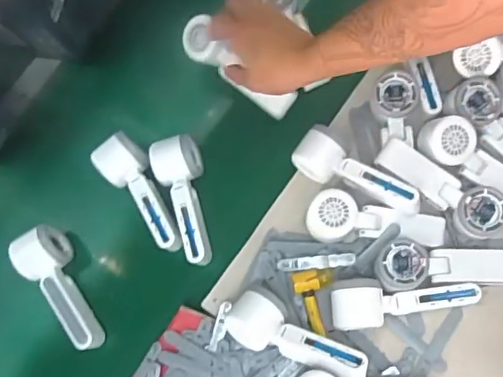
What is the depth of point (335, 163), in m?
0.61
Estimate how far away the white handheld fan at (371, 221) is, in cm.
62.8
